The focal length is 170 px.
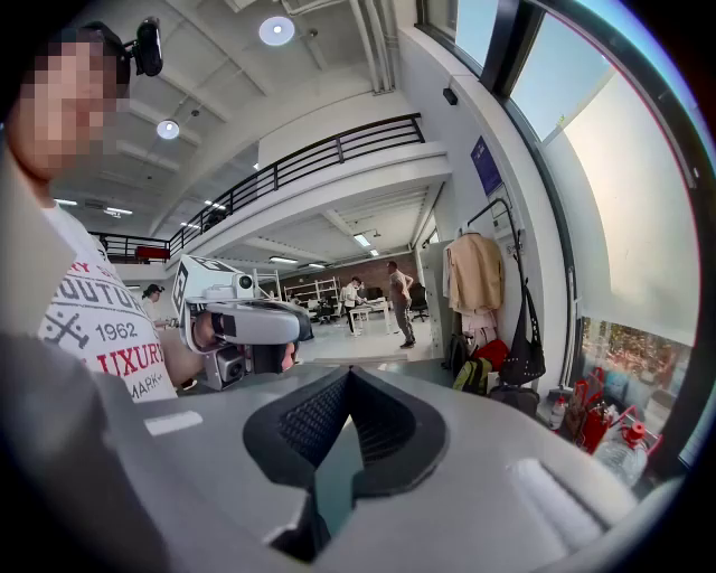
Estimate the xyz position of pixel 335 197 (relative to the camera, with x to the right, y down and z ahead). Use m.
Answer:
(-0.290, -1.248, 2.262)

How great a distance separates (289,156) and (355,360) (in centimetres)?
412.9

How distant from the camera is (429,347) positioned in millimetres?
3072

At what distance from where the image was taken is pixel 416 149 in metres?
1.835

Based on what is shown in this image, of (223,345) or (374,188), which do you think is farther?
(374,188)

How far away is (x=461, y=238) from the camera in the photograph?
1.457 meters

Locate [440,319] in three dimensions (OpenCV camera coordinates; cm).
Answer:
(132.1, 54.8, 243.7)

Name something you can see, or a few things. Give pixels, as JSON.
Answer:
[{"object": "black bag", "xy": [521, 351]}]

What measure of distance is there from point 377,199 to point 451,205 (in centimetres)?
135.6

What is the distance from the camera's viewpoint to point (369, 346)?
379.8 centimetres

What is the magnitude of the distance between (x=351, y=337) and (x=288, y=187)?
4006 millimetres

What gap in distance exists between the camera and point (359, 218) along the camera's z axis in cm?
379.0

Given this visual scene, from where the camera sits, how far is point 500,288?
1.320m

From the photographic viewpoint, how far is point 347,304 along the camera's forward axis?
16.426 ft

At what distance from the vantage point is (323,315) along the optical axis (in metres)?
5.909

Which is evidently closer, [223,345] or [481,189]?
[223,345]

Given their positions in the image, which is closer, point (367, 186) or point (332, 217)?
point (367, 186)

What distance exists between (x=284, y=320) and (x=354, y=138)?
3.334 meters
